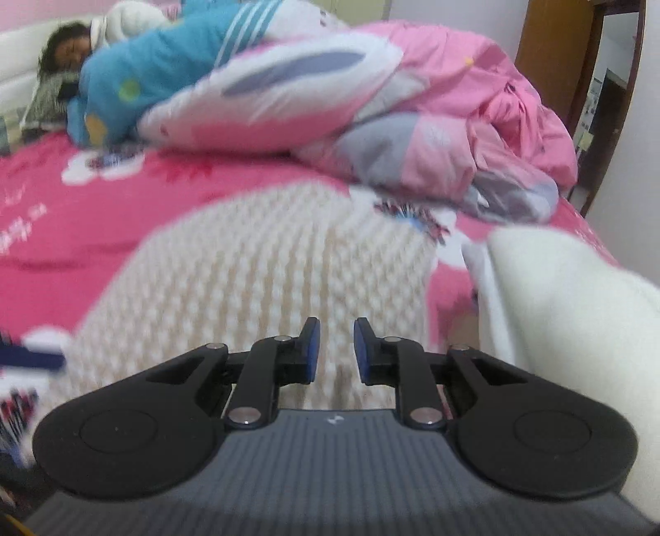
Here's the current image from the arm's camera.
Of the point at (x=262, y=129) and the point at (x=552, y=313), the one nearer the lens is the point at (x=552, y=313).
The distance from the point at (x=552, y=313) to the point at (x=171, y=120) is 22.4 in.
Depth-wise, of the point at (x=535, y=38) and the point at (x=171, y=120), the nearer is the point at (x=171, y=120).
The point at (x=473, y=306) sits 11.4 in from the camera.
